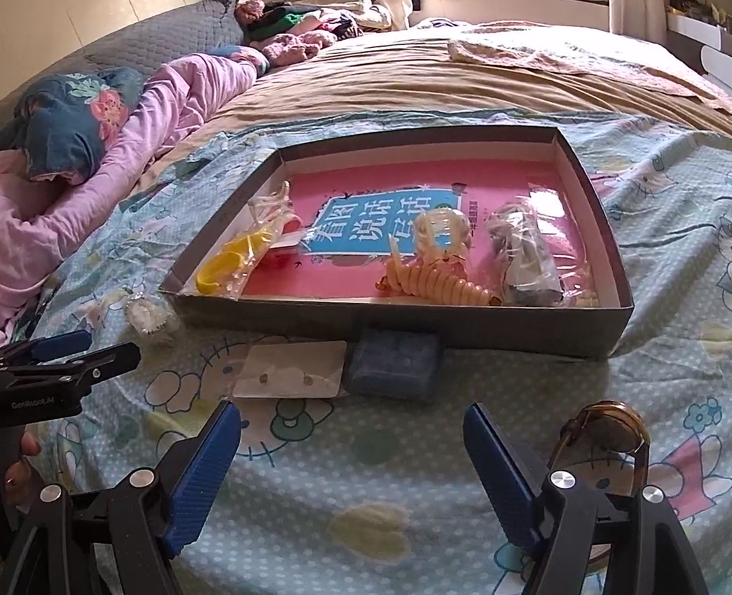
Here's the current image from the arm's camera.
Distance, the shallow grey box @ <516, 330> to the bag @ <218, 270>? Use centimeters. 18.1 centimeters
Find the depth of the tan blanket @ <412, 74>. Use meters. 0.624 meters
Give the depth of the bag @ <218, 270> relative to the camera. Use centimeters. 21.4 centimeters
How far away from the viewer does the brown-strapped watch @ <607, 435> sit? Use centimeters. 12.1 centimeters
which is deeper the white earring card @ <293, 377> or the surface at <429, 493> The white earring card @ <293, 377>
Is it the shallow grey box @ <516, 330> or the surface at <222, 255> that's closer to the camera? The shallow grey box @ <516, 330>
